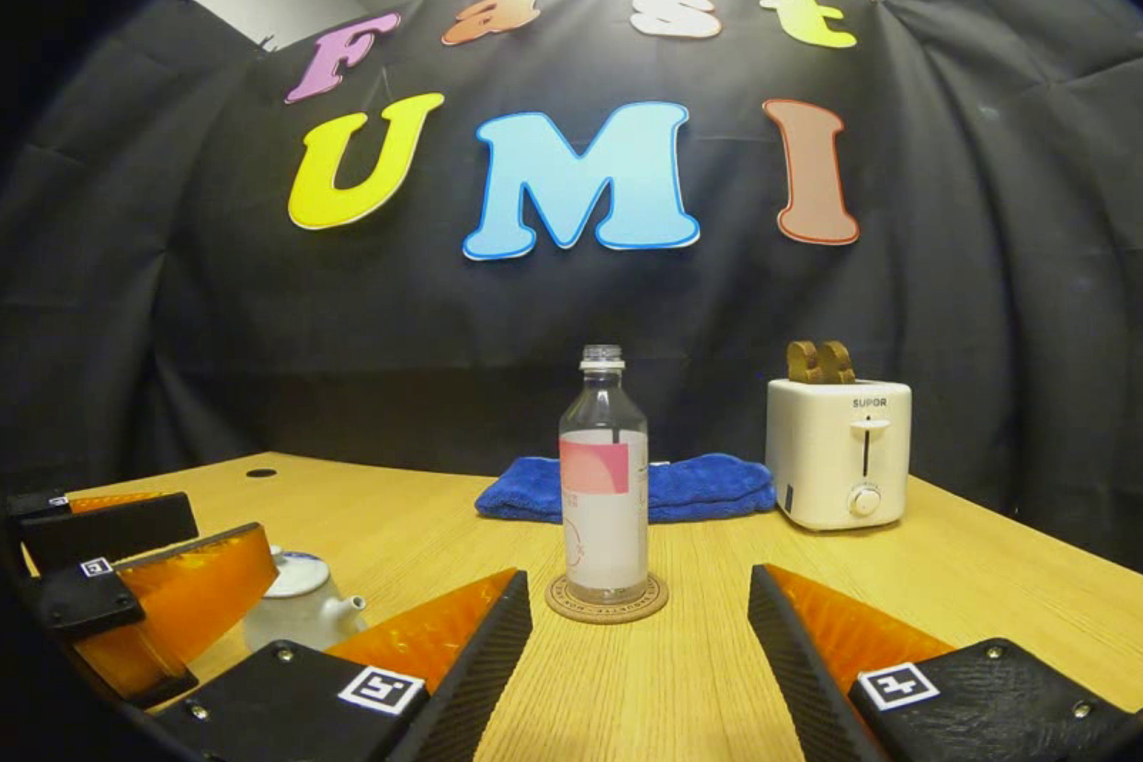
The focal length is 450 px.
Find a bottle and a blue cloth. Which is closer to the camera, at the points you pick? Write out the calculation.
Bottle: pixel (606, 422), depth ≈ 26.8 cm
Blue cloth: pixel (713, 486), depth ≈ 49.8 cm
Compare the depths: 26.8 < 49.8
Answer: bottle
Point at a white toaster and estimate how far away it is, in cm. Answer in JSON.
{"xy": [840, 425], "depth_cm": 38.3}
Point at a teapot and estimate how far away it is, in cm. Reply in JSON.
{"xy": [301, 614], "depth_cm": 14.0}
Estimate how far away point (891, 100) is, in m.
0.590
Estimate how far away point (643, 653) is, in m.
0.226
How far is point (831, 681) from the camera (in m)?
0.072
